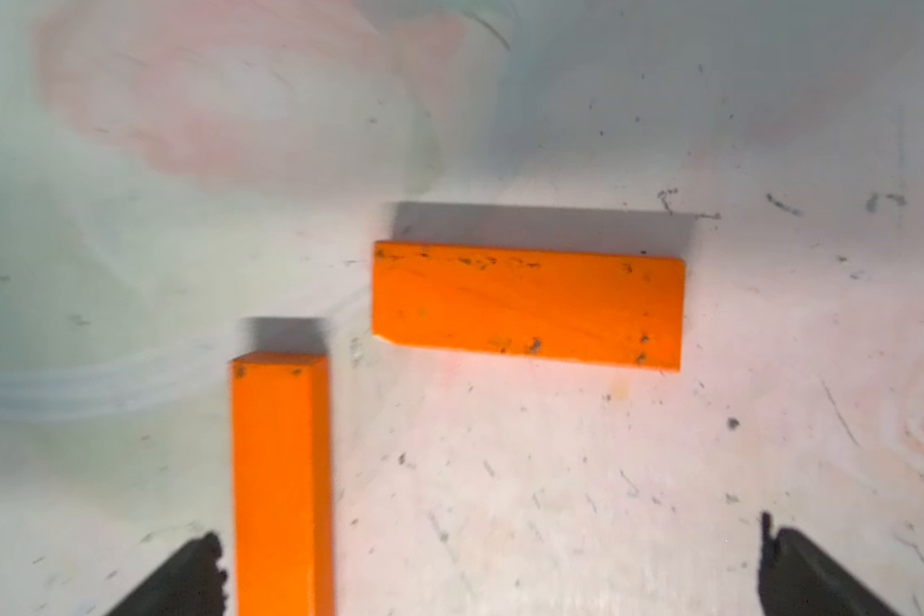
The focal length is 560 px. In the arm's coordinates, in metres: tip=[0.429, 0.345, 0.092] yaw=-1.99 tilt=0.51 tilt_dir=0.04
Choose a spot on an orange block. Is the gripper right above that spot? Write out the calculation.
Orange block: pixel (517, 302)
Spot straight below the gripper: (540, 413)
Gap right in the picture ≈ -0.004 m
Gap up in the picture ≈ 0.033 m
Picture right, in the arm's axes = (cos(yaw), sin(yaw)) = (cos(-1.99), sin(-1.99)) = (-0.407, -0.913)
Picture up, in the arm's axes = (-sin(yaw), cos(yaw)) = (0.913, -0.407)
Move = gap right × picture right + gap up × picture up = -0.004 × (-0.407, -0.913) + 0.033 × (0.913, -0.407) = (0.032, -0.010) m
Goal = tip + move = (0.429, 0.345) + (0.032, -0.010) = (0.461, 0.335) m
Length of the move = √(0.032² + (-0.010)²) = 0.034 m
Lined up (within 0.02 m)? 0.034 ≥ 0.02, so no
